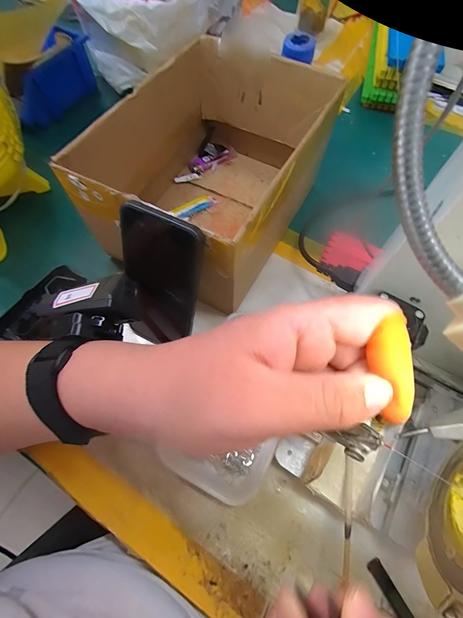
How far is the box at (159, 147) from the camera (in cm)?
35.6
